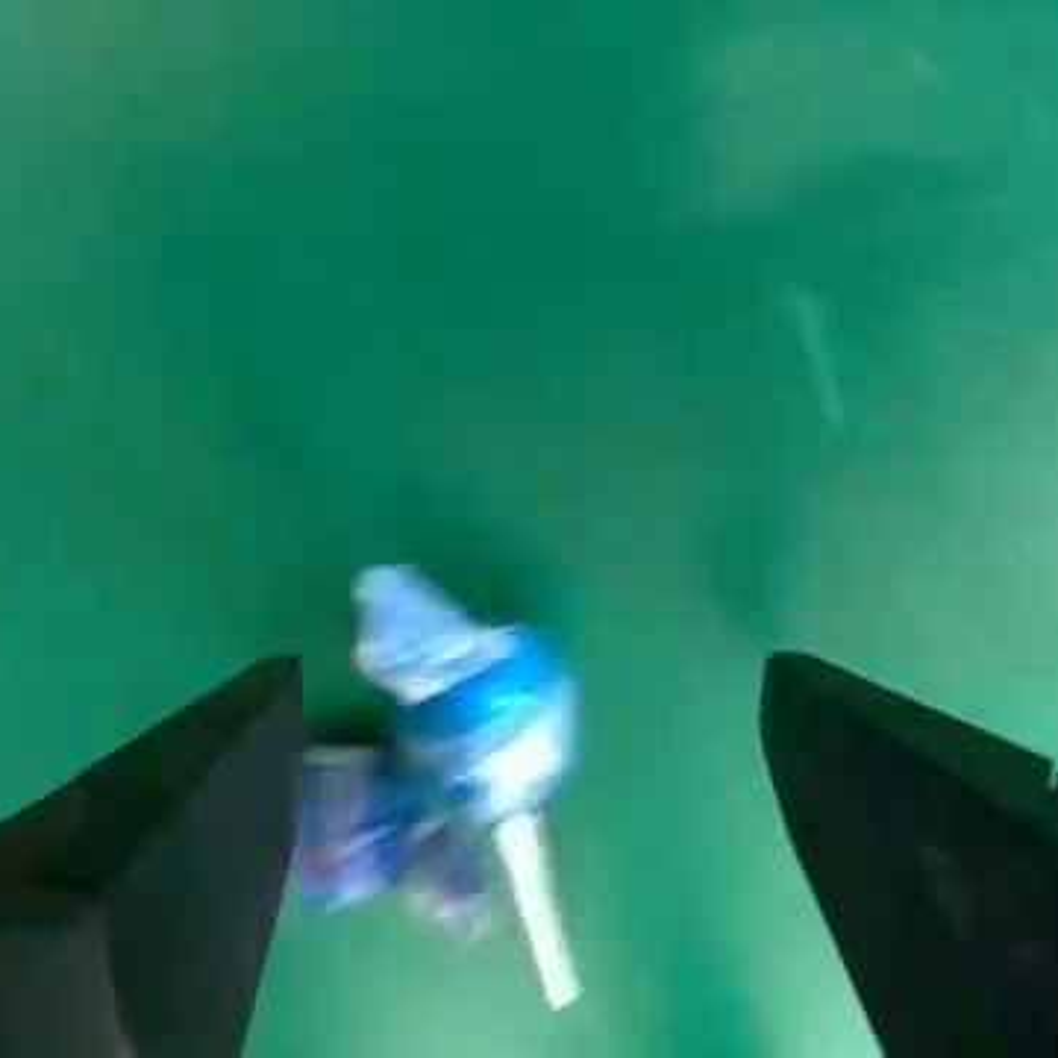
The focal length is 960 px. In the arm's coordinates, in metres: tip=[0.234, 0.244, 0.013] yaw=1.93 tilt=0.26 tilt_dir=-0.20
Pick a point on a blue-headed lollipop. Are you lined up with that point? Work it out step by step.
Blue-headed lollipop: pixel (459, 747)
Where the gripper would land: (558, 623)
Offset right in the picture ≈ -0.010 m
Offset up in the picture ≈ -0.010 m
Picture right, in the arm's axes = (cos(yaw), sin(yaw)) = (cos(1.93), sin(1.93)) = (-0.352, 0.936)
Picture up, in the arm's axes = (-sin(yaw), cos(yaw)) = (-0.936, -0.352)
Move = offset right × picture right + offset up × picture up = -0.010 × (-0.352, 0.936) + (-0.010) × (-0.936, -0.352) = (0.013, -0.006) m
New position = tip + move = (0.234, 0.244) + (0.013, -0.006) = (0.247, 0.238) m
Length of the move = √(0.013² + (-0.006)²) = 0.014 m
Lined up (within 0.02 m)? 0.014 < 0.02, so yes
